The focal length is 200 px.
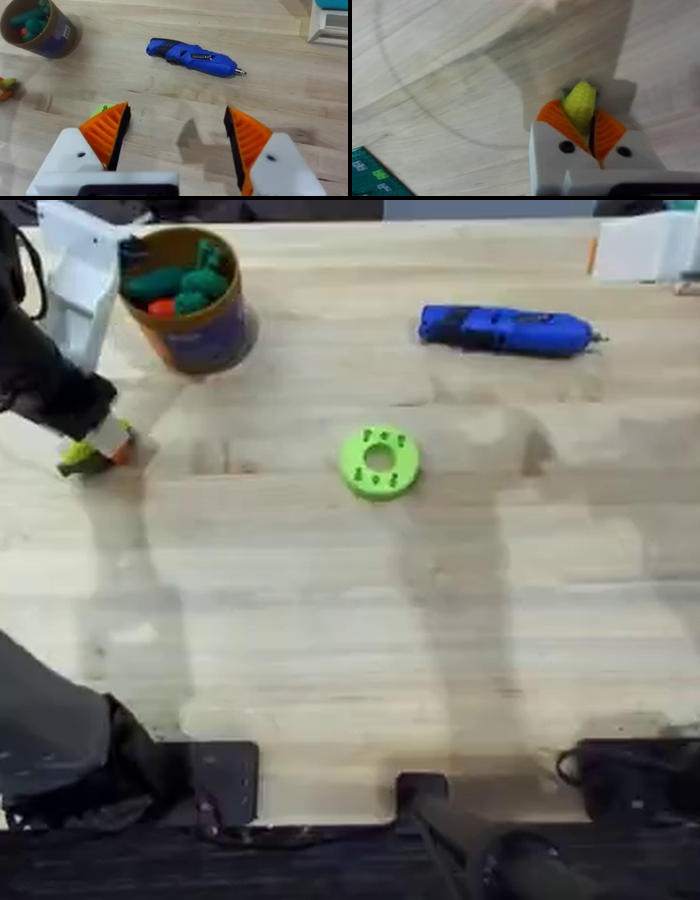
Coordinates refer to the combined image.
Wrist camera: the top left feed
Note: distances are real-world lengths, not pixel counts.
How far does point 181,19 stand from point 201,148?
1.023ft

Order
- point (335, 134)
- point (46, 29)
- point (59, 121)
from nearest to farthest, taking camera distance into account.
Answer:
point (335, 134) → point (46, 29) → point (59, 121)

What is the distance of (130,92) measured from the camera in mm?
473

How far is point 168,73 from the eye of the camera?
46.7 centimetres

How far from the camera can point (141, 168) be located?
16.88 inches

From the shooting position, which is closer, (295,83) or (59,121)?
(295,83)

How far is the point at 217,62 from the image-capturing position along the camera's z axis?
0.408 metres

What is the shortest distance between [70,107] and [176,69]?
10.97 inches

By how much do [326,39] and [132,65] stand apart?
426 millimetres

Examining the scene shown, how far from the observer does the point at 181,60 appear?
0.436m

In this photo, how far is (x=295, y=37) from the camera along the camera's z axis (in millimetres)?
434

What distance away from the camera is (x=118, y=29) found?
1.705 ft

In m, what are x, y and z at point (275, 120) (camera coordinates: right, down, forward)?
(0.201, 0.050, 0.404)

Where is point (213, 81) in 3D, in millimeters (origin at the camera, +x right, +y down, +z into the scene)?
(84, -31, 444)

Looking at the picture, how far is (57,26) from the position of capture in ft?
1.531

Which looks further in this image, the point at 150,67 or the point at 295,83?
the point at 150,67

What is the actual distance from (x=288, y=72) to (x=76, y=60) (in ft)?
1.674
